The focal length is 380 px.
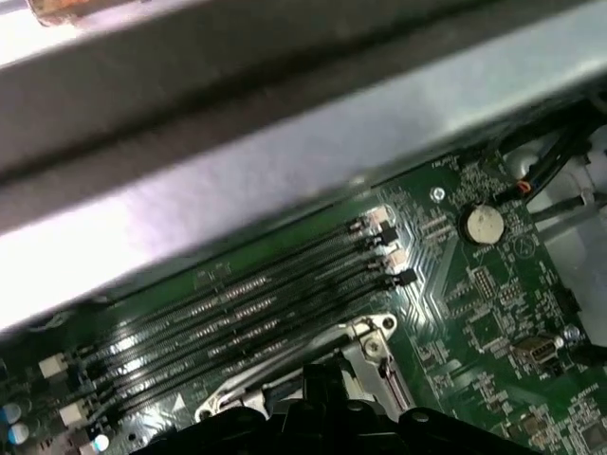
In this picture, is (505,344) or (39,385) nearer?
(39,385)

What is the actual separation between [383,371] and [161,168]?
16.7 cm

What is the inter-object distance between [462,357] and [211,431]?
0.14 m

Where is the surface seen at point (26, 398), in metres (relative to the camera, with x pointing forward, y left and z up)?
(0.159, 0.117, -0.071)

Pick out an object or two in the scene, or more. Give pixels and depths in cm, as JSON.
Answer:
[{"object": "coin battery", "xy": [484, 225], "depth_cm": 18.7}]

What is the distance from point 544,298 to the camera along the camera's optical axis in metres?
0.19

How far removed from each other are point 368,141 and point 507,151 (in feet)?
0.72

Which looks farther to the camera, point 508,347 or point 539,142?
point 539,142

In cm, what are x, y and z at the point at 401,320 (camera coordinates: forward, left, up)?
(18.3, -4.9, -4.4)

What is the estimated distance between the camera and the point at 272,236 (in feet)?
0.58

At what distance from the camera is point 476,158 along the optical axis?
19.7cm

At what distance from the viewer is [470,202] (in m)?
0.19

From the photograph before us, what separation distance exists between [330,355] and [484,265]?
9.1 cm

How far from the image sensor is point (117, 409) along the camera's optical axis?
0.16 metres

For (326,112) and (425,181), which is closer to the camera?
(326,112)

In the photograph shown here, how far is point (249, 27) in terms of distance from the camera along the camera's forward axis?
0.03 meters

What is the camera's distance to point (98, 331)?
0.16 metres

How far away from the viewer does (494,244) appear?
19.3 cm
